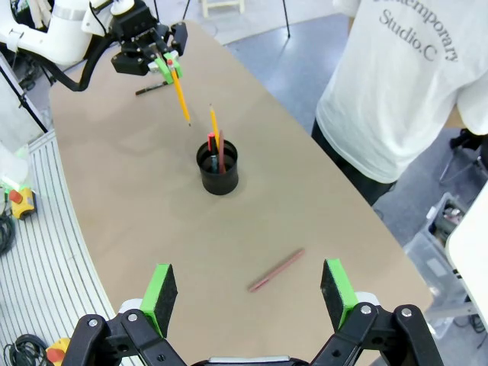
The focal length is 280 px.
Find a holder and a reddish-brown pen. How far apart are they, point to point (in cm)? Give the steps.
Holder: pixel (219, 171), depth ≈ 58.7 cm
Reddish-brown pen: pixel (276, 269), depth ≈ 53.4 cm
Difference in the image plane ≈ 23.0 cm
Depth difference = 58.7 - 53.4 = 5.3 cm
Straight-line distance = √(difference in the image plane² + depth difference²) = √(23.0² + 5.3²) = 23.6 cm
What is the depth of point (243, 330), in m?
0.489
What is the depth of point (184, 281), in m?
0.528
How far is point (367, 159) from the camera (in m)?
0.721
